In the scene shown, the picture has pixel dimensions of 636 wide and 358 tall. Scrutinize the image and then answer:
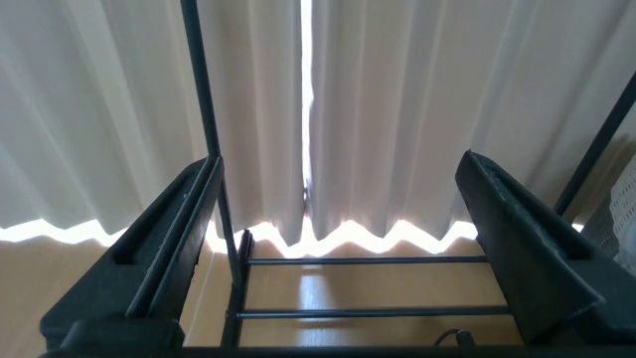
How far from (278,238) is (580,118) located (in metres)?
0.87

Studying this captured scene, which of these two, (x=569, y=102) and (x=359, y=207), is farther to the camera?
(x=359, y=207)

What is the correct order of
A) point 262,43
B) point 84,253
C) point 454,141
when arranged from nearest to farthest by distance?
point 262,43, point 454,141, point 84,253

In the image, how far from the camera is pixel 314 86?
2.445 feet

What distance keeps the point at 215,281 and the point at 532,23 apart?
0.98 m

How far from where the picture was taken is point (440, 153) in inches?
34.32

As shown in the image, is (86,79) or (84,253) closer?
(86,79)

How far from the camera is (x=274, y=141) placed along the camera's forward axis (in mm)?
843

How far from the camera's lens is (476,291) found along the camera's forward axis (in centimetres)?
89.8

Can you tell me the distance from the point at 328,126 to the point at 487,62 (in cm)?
38.0

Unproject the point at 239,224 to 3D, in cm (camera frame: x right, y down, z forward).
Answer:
(-24.3, 14.5, 102.1)

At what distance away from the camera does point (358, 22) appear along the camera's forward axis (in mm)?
688

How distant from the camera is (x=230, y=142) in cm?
84.2

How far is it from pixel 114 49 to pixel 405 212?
865 mm

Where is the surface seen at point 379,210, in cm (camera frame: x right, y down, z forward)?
(18.4, 9.7, 98.1)

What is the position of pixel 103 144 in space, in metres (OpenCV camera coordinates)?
(-0.572, -0.088, 0.866)

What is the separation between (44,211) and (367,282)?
100.3 cm

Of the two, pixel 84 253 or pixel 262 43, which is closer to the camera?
pixel 262 43

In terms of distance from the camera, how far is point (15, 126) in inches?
31.81

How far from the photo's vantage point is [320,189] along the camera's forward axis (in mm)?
927

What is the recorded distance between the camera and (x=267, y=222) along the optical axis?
3.419ft

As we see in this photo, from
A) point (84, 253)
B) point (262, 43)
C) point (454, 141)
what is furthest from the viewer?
point (84, 253)

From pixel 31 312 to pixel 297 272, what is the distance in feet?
2.29
